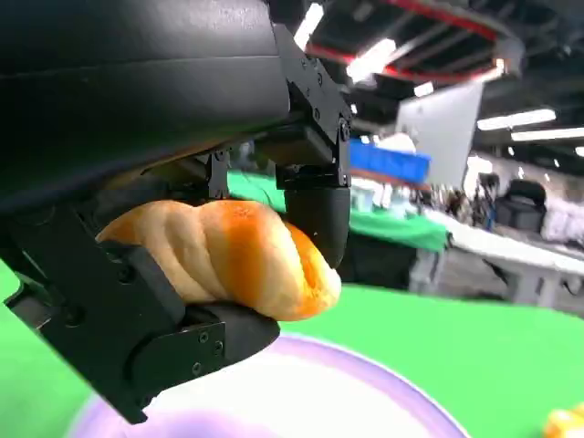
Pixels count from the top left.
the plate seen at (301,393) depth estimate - 23.5 cm.
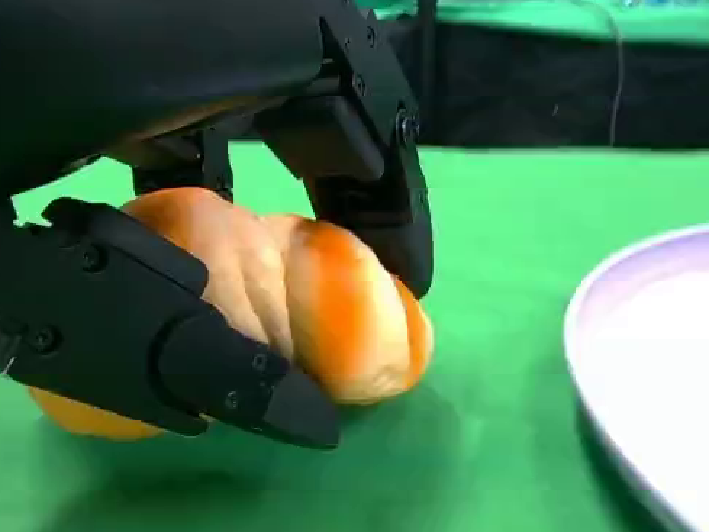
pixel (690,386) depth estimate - 16.3 cm.
